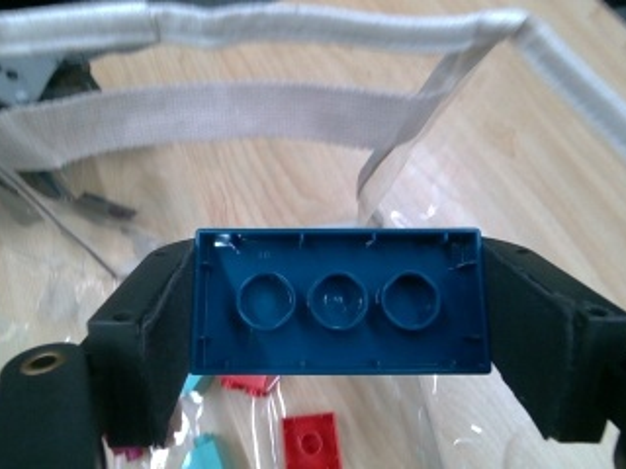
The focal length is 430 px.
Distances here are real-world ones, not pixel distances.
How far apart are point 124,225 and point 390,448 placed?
243 mm

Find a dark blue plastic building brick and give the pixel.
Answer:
(339, 299)

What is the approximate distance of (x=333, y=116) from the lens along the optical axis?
0.17 metres

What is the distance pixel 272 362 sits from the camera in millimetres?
90

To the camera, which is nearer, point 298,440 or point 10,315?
point 298,440

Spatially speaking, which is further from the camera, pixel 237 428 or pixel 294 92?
pixel 237 428

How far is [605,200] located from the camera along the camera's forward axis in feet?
1.09

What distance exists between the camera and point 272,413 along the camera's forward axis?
0.878 ft

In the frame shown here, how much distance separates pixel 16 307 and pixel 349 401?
24.0cm

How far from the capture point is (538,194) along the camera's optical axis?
1.096 feet

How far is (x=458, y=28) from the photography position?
125 mm

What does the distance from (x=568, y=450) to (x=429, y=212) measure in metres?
0.18

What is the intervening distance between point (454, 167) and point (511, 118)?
7.3 centimetres

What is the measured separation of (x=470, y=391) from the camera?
0.28m

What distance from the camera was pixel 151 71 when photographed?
0.38 metres

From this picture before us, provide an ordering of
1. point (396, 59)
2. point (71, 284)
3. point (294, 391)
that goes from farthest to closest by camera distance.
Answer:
point (396, 59), point (71, 284), point (294, 391)

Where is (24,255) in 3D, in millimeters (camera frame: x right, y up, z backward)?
(-215, -15, -308)

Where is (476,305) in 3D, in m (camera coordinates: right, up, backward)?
(0.035, -0.015, -0.093)
